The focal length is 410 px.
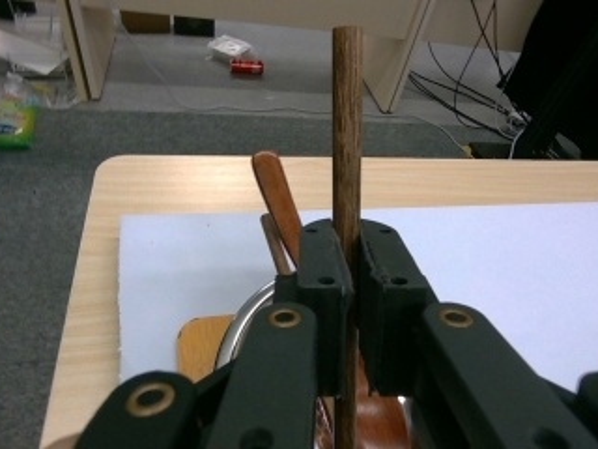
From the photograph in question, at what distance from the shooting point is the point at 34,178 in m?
1.195

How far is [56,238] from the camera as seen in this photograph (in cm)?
106.6

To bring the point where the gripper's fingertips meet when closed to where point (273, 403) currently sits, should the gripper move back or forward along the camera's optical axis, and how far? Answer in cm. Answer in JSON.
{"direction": "back", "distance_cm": 6.1}

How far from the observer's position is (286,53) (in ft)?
6.913

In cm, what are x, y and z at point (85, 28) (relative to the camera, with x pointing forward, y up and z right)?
(136.2, 65.1, -71.2)

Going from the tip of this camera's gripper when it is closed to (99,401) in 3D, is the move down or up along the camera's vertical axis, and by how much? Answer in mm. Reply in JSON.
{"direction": "down", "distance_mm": 92}

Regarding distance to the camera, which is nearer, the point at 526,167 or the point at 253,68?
the point at 526,167

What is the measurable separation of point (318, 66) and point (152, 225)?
1.952 metres

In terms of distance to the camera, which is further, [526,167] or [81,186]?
[81,186]

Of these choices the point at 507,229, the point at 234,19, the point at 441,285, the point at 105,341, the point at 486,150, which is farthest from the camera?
the point at 486,150

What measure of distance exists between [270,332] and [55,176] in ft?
4.480

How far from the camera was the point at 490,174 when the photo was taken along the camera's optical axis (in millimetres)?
449

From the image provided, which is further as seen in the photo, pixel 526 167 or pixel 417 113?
pixel 417 113

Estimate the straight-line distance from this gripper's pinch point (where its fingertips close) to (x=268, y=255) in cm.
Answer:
18.5

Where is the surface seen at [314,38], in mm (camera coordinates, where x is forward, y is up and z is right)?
(2302, 1060, 92)

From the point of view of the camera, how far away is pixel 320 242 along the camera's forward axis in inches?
3.87

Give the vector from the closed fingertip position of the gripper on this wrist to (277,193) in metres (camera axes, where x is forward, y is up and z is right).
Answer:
(0.112, 0.025, -0.025)

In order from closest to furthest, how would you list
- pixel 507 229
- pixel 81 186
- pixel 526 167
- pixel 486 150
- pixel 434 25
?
pixel 507 229 < pixel 526 167 < pixel 81 186 < pixel 434 25 < pixel 486 150

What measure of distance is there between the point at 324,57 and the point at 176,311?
2136mm

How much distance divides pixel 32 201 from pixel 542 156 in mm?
1790

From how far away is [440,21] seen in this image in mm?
1562

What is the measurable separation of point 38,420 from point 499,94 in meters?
2.363

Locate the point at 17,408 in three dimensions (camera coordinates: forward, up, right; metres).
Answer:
(0.786, -0.353, -0.539)

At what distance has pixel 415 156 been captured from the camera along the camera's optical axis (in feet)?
5.381

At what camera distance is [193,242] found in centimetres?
29.1

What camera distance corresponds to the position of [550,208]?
386mm

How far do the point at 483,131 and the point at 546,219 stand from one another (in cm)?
168.8
